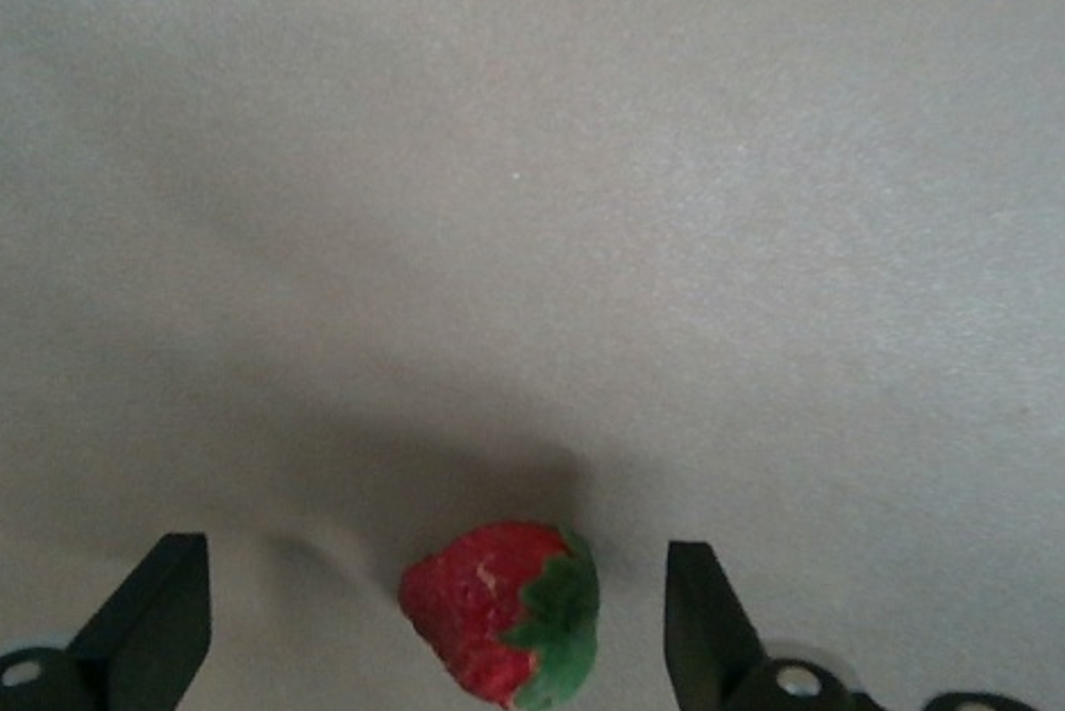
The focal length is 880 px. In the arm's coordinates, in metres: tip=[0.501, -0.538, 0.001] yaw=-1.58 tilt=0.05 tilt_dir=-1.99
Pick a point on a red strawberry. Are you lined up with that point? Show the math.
Red strawberry: at (502, 603)
Spot straight below the gripper: (437, 599)
Gap right in the image ≈ 0.011 m
Gap up in the image ≈ 0.010 m
Image right, in the arm's axes = (cos(yaw), sin(yaw)) = (cos(-1.58), sin(-1.58)) = (-0.009, -1.000)
Image up, in the arm's axes = (-sin(yaw), cos(yaw)) = (1.000, -0.009)
Move = gap right × image right + gap up × image up = 0.011 × (-0.009, -1.000) + 0.010 × (1.000, -0.009) = (0.010, -0.011) m
New position = tip + move = (0.501, -0.538) + (0.010, -0.011) = (0.511, -0.549) m
Distance to move = √(0.010² + (-0.011)²) = 0.015 m
Lined up (within 0.02 m)? 0.015 < 0.02, so yes
